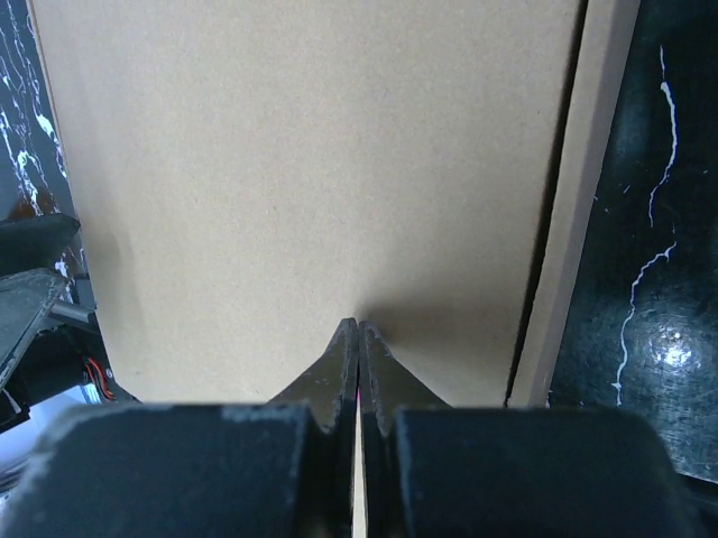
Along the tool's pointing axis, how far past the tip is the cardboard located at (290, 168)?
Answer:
Estimated 61 mm.
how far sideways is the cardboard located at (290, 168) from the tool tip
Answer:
My estimate is 27 mm to the left.
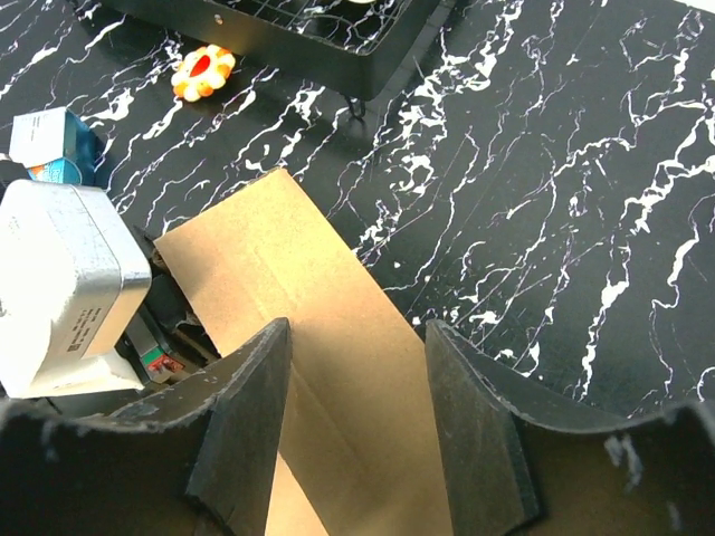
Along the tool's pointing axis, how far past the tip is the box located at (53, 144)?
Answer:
Estimated 238 mm.
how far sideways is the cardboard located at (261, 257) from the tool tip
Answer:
My estimate is 35 mm to the left.
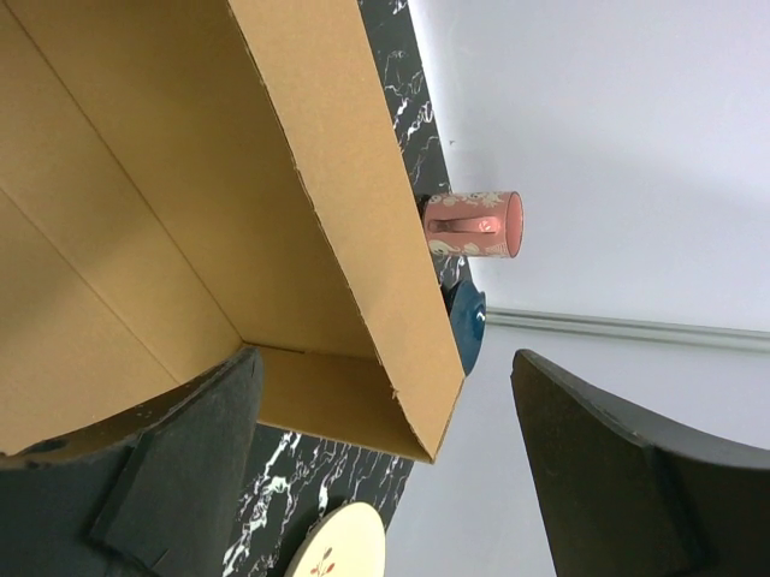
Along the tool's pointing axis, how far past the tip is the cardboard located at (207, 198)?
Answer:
Estimated 123 mm.
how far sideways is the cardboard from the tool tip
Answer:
My estimate is 97 mm to the left.
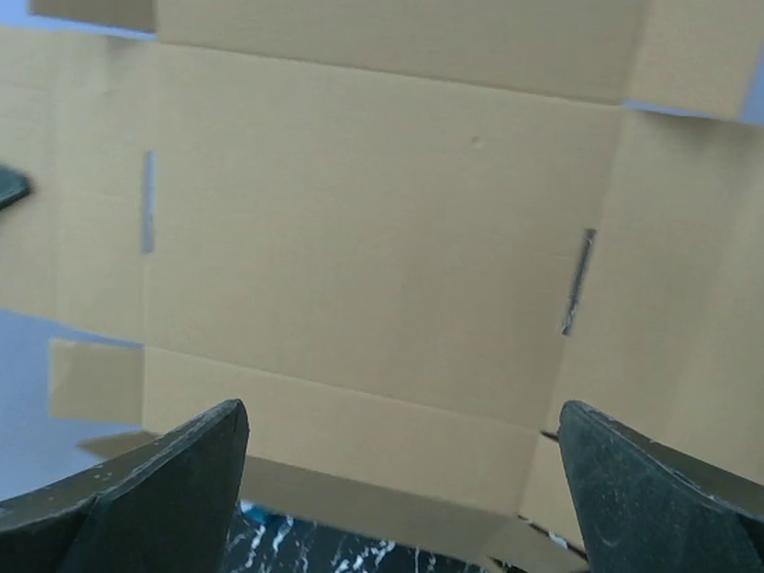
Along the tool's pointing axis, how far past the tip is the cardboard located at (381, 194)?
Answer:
Estimated 168 mm.
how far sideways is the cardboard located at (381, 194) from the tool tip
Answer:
My estimate is 11 mm to the left.
